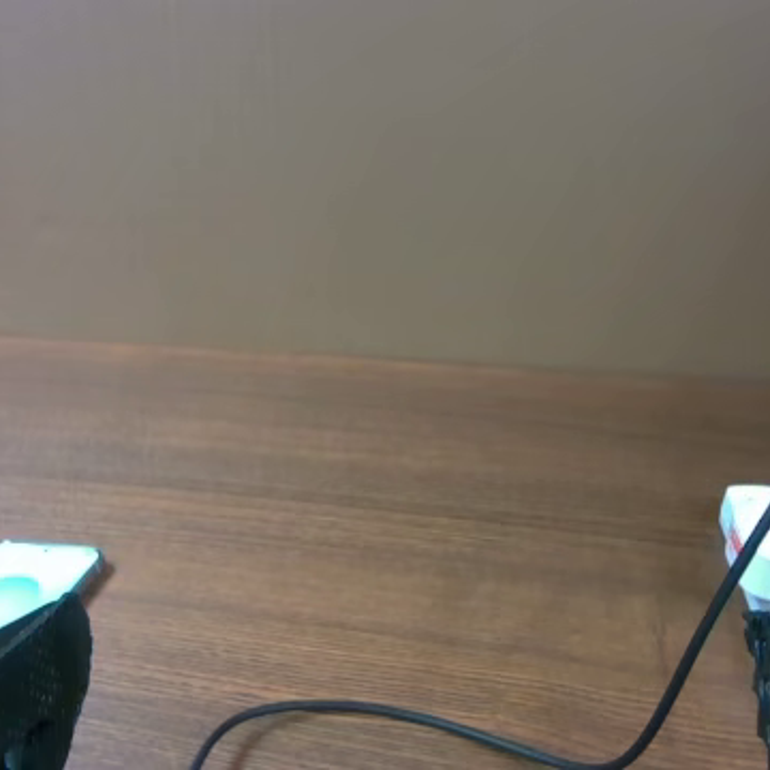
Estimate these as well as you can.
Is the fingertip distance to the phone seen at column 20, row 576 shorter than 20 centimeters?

No

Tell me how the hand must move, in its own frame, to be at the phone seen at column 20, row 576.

Left 21.7 centimeters; down 17.5 centimeters; forward 21.7 centimeters

